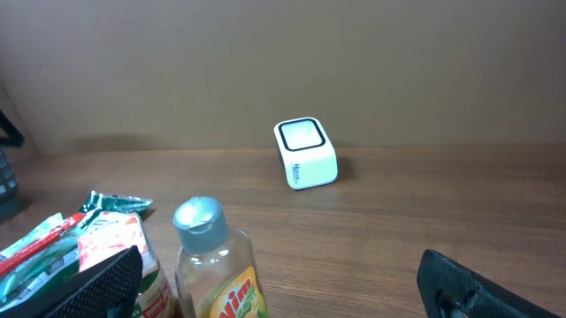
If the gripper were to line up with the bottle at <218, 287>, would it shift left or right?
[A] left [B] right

A

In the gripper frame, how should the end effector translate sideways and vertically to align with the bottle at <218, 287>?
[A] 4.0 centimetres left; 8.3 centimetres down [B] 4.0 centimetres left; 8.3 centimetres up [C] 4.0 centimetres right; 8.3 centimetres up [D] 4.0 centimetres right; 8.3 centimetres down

A

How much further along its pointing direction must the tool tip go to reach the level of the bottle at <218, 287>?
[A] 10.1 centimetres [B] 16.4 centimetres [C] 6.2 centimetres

C

